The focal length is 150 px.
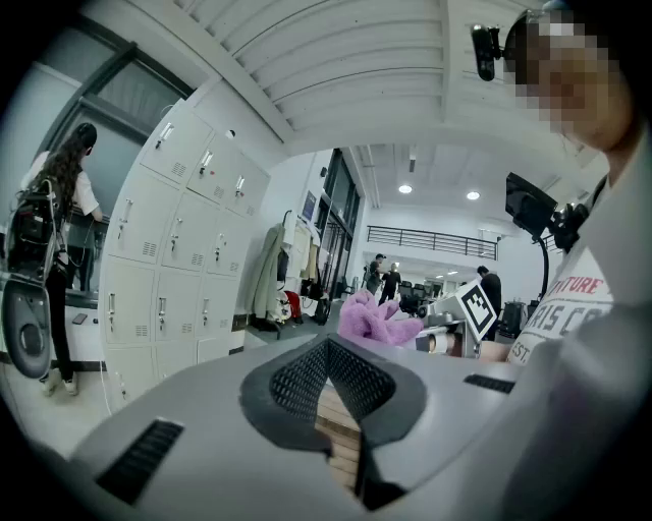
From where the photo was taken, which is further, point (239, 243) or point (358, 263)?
point (358, 263)

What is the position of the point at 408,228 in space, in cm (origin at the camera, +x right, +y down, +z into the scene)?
(344.7, -132.5, 602.1)

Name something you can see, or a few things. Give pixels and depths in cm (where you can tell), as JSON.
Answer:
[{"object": "person", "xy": [65, 204]}, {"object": "cloth", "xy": [375, 319], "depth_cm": 13.6}]

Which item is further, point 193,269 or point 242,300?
point 242,300

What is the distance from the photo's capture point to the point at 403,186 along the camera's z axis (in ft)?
16.688

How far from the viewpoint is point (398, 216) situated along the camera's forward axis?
620.7 centimetres

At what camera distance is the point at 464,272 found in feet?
17.657

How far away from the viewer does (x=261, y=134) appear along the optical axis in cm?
144.9

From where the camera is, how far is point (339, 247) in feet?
16.231

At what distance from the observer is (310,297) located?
260.4 centimetres

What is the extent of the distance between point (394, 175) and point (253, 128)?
497.9 cm

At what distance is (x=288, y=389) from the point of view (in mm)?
65

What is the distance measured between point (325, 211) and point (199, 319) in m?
3.344

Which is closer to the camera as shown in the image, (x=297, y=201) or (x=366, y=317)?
(x=366, y=317)

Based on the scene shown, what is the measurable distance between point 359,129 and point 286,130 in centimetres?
97.8

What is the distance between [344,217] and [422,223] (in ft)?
11.613

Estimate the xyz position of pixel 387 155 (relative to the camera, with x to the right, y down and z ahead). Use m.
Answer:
(1.899, -3.265, 4.078)

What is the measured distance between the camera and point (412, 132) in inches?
43.49
